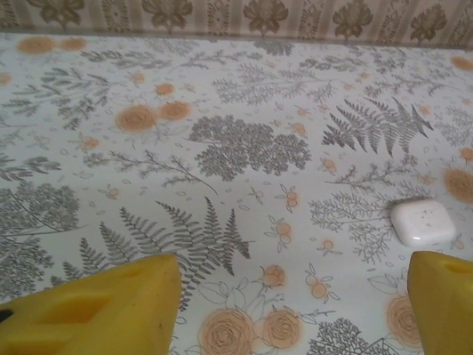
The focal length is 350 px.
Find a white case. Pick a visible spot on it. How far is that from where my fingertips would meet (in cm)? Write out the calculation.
Where the fingertips would meet: pixel (294, 268), depth ≈ 9.4 cm
White case: pixel (424, 221), depth ≈ 32.1 cm
Ahead = object depth − fingertip depth = 32.1 − 9.4 = 22.7 cm
Right of the fingertips ≈ 12.6 cm
Down from the fingertips ≈ 4.0 cm
Distance = √(ahead² + right² + down²) = √(22.7² + 12.6² + 4.0²) = 26.3 cm
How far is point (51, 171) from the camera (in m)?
0.315
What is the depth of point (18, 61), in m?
0.402
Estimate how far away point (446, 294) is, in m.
0.073
